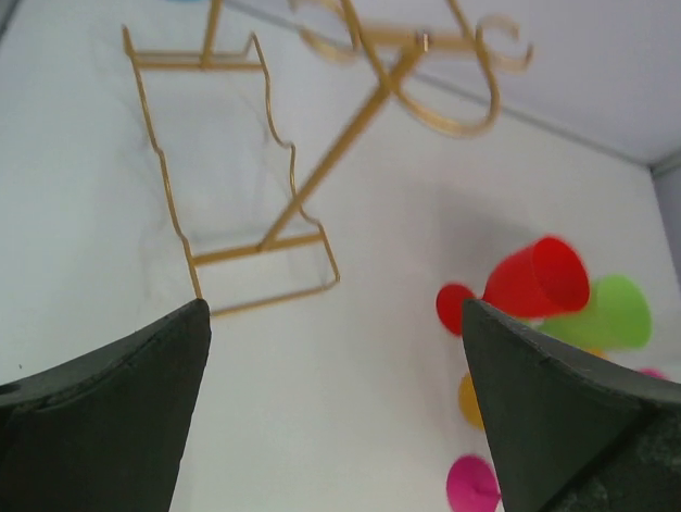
Next: pixel x=241, y=437 or pixel x=381, y=215, which is closer to the camera?
=> Of pixel x=241, y=437 and pixel x=381, y=215, the shallower in depth is pixel x=241, y=437.
How far is it from pixel x=381, y=309 over to pixel x=381, y=215? In m, please.
=> Pixel x=381, y=215 lies at a distance from pixel x=381, y=309 of about 0.130 m.
Estimate the camera's range to pixel x=79, y=487. In m, please.
=> The camera sees pixel x=79, y=487 at a depth of 0.075 m.
Which object, pixel x=623, y=83 or pixel x=381, y=309, has more distance to the camera?
=> Looking at pixel x=623, y=83 and pixel x=381, y=309, the one further back is pixel x=623, y=83.
In this picture, how far from the camera is pixel x=294, y=123? In m, please.
=> Seen from the camera, pixel x=294, y=123 lies at a depth of 0.573 m.
If I drew a straight line from pixel x=79, y=487 to pixel x=294, y=123, how long would it be? In m, please.
=> The distance of pixel x=79, y=487 from pixel x=294, y=123 is about 0.545 m.
What depth does the camera see pixel x=503, y=79 at? In m, please.
=> In camera coordinates, pixel x=503, y=79 has a depth of 0.724 m.
